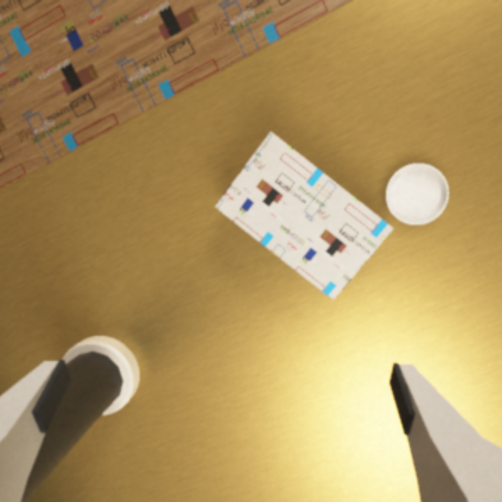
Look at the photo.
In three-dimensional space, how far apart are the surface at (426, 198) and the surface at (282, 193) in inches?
6.0 inches
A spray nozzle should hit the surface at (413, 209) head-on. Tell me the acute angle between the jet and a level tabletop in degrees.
89°
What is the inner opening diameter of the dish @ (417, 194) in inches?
2.3 inches
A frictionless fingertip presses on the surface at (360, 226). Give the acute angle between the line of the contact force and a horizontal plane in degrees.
90°
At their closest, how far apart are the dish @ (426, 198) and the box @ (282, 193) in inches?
0.4 inches
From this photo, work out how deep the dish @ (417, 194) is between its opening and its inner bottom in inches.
0.3 inches
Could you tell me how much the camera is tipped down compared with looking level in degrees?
78°
